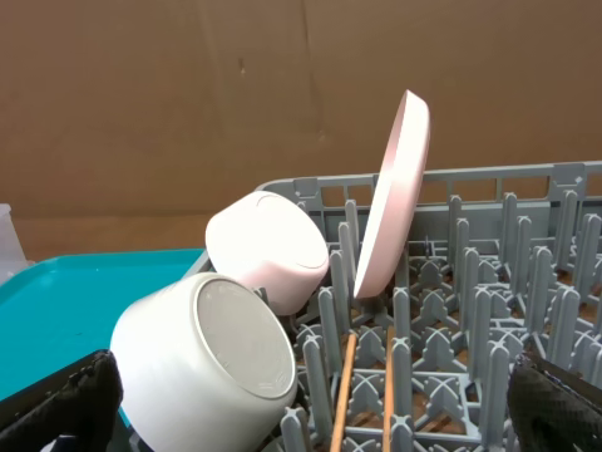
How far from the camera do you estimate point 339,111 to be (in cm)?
58.0

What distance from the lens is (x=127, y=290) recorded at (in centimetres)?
51.1

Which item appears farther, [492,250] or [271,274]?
[492,250]

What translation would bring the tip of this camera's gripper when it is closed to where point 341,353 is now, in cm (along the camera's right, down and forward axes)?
(3.0, 6.6, 22.7)

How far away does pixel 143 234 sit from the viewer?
0.68 metres

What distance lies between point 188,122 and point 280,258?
40.3cm

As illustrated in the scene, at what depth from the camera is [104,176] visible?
749 millimetres

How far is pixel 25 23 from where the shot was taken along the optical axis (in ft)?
2.13

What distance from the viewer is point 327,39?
0.54 metres

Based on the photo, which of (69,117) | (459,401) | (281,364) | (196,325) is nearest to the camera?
(196,325)

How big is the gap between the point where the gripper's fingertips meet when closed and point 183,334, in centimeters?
13.5

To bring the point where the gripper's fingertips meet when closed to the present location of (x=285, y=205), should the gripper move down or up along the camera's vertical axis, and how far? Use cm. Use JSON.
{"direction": "up", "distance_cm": 5.4}

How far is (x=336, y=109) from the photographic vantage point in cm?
58.0

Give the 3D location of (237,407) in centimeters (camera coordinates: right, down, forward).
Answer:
(-3.2, 9.2, 20.8)

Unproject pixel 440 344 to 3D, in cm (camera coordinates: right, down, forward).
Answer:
(11.0, 9.3, 31.8)

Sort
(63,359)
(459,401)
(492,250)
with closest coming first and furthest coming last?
(459,401) → (63,359) → (492,250)

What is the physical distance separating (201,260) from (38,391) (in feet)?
0.87

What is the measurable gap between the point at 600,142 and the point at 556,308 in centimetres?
36.7

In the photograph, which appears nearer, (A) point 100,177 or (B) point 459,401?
(B) point 459,401

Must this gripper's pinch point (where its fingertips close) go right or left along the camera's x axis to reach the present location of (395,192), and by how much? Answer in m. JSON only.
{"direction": "right", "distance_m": 0.061}

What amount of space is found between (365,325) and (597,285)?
219 millimetres

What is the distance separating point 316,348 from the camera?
0.24 meters

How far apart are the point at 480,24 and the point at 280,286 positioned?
1.340 feet

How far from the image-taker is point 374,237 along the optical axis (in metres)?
0.28

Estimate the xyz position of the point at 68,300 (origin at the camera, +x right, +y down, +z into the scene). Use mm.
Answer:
(-287, 92, 508)

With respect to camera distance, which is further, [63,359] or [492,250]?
[492,250]

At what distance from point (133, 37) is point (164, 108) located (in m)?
0.11
